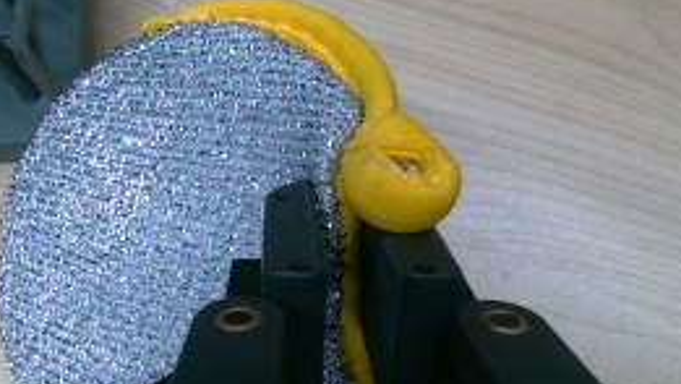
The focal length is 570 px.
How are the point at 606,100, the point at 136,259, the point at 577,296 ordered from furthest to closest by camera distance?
the point at 606,100 → the point at 577,296 → the point at 136,259

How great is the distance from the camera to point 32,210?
0.10 m

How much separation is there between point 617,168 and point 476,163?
0.04 meters

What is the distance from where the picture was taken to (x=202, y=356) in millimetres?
62

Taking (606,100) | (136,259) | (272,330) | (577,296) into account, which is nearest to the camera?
(272,330)

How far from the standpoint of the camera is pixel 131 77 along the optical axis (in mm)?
98

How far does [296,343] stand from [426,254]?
23 mm

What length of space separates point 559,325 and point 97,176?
137 millimetres

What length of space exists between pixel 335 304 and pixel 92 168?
0.160 ft

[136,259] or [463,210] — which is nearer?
[136,259]

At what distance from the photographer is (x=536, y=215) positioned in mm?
183

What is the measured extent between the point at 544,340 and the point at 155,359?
0.06 metres

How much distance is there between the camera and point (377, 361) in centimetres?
8.6

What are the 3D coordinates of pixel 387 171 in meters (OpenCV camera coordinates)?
(0.007, -0.003, 0.089)

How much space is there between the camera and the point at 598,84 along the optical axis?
0.20 meters

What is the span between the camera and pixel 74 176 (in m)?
0.10

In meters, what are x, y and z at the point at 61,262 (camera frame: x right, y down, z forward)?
(-0.049, 0.012, 0.095)

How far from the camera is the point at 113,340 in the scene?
0.09 metres

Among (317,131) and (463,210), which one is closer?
(317,131)

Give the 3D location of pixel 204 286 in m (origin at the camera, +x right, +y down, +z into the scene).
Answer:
(-0.023, 0.016, 0.094)

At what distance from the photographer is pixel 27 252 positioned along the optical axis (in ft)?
0.32

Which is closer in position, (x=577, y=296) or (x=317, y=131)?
(x=317, y=131)
